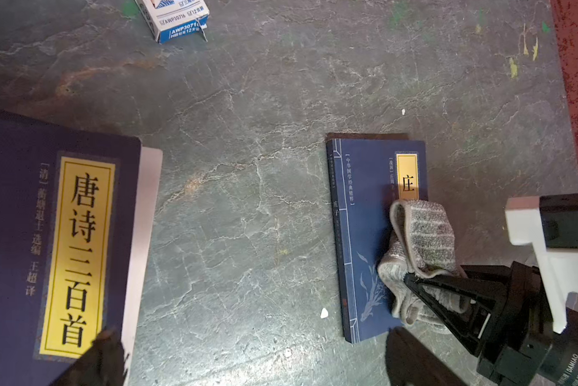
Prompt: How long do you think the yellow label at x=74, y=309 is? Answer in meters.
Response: 0.091 m

